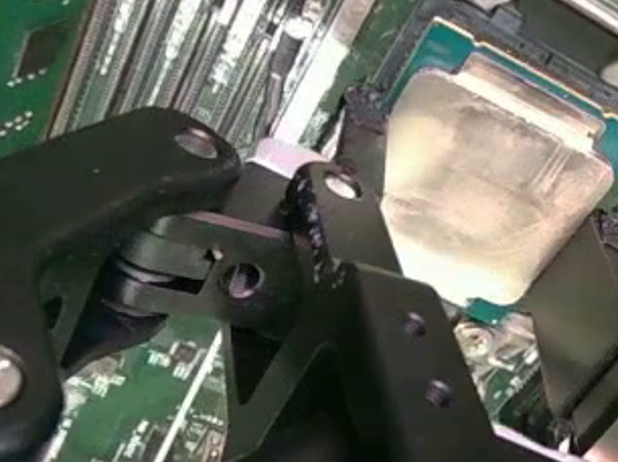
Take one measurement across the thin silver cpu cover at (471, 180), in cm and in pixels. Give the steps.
True size ≈ 3.9 cm
Edge pixels: (387, 134), (568, 234)
Size in the image = √((568 - 387)² + (234 - 134)²) = 207 px
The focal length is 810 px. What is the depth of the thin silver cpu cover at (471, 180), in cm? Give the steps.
Depth = focal length · true size / size in the image = 810 · 3.9 / 207 = 15.3 cm
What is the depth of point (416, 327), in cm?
8.8
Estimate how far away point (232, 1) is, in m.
0.145
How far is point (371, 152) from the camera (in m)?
0.131
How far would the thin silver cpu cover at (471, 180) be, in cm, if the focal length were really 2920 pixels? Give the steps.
Depth = focal length · true size / size in the image = 2920 · 3.9 / 207 = 55.0 cm
